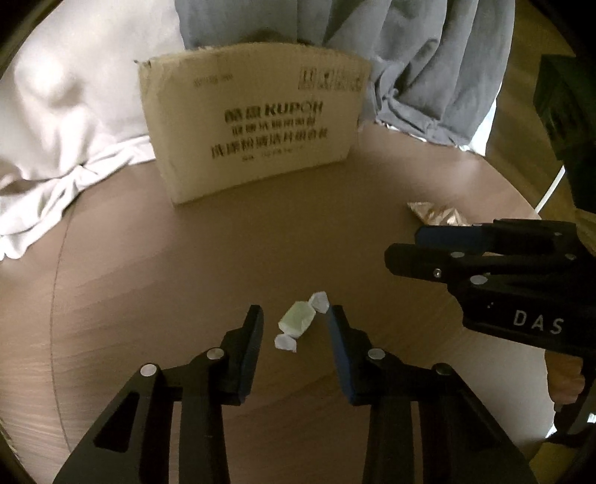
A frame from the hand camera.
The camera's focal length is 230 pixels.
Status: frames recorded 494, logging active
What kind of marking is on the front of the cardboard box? It has dark printed text, mostly Chinese characters.
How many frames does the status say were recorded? 494 frames
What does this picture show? A black gripper reaches toward a small wrapped candy on a brown wooden table, with a cardboard box and some cloth behind it.
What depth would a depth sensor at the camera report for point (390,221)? 231 mm
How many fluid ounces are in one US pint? There are 16 US fluid ounces in one US pint.
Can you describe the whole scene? A brown wooden surface holds a small pale green wrapped piece between two black gripper jaws, with a printed cardboard box standing further back. White and grey fabric is bunched up behind the box. On the right, another black gripper marked DAS is near a shiny gold-coloured wrapper, with part of a hand visible below it.
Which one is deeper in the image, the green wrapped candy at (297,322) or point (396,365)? the green wrapped candy at (297,322)
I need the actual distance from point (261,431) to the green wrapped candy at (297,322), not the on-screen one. 79 mm
